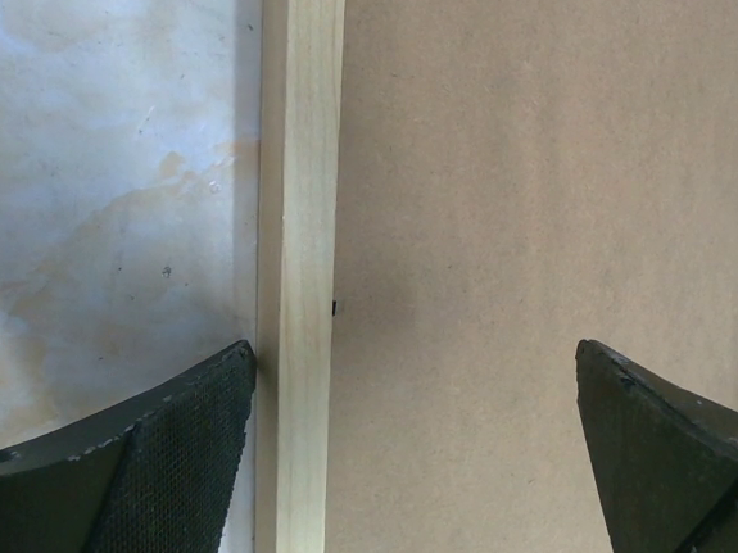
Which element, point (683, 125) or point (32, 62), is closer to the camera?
point (32, 62)

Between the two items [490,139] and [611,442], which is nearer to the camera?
[611,442]

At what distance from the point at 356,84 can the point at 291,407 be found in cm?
9.1

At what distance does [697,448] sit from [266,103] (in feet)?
0.40

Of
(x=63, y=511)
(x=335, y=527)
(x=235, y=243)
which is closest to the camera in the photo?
(x=63, y=511)

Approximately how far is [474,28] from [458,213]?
58 millimetres

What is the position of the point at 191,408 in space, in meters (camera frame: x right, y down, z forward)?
(-0.034, 0.025, 0.109)

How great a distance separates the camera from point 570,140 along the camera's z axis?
0.676 feet

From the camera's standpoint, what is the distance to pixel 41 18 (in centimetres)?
12.0

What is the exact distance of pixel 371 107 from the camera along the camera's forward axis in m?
0.16

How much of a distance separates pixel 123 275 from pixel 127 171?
0.02 meters

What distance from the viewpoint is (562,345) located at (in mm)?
222

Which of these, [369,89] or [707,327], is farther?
[707,327]

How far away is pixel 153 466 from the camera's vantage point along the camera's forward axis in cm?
9.4

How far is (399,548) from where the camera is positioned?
0.622ft

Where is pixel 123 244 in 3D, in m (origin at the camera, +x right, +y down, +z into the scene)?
(-0.057, -0.008, 0.135)

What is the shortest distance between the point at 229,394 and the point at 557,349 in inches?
5.59

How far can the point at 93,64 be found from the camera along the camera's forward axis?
12.6 cm

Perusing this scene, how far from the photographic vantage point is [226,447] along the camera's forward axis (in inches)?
5.05

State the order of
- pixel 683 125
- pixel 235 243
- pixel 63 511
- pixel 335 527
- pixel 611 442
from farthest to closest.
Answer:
pixel 683 125 → pixel 335 527 → pixel 235 243 → pixel 611 442 → pixel 63 511

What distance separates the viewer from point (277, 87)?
142 millimetres

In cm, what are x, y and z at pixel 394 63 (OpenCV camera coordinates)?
(0.8, -6.1, 16.0)

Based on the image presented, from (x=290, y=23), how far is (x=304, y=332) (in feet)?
0.26
